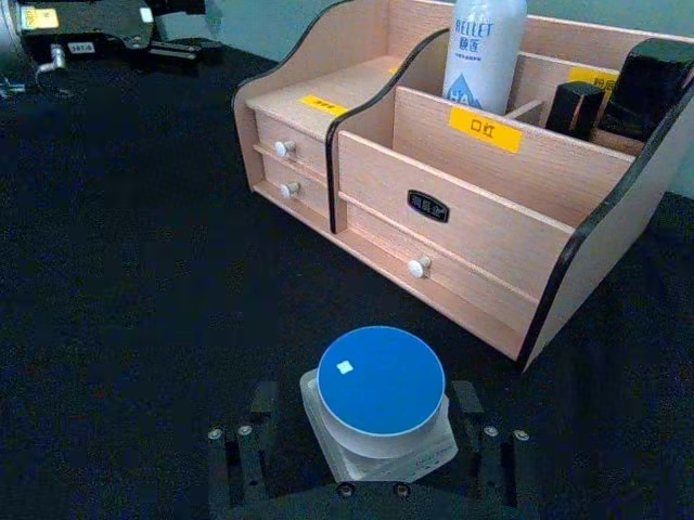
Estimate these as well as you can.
Q: How much distance separates the camera from pixel column 104, row 185?
A: approx. 40.9 cm
Q: How much distance separates the camera from pixel column 359, row 159?
A: approx. 27.7 cm
Q: How much distance separates the camera from pixel column 685, row 157?
A: approx. 36.9 cm
Q: How much distance separates the camera from pixel column 123, row 132?
A: approx. 49.9 cm
Q: How much distance separates the camera from pixel column 541, row 289?
A: approx. 21.9 cm
Q: How much distance separates the camera from pixel column 284, row 294?
A: approx. 29.5 cm
Q: I need to know if pixel column 487, row 289 is closer than 40 cm to the camera.
A: yes
Q: Pixel column 359, row 159 from pixel column 104, row 185, distance?
A: approx. 27.5 cm
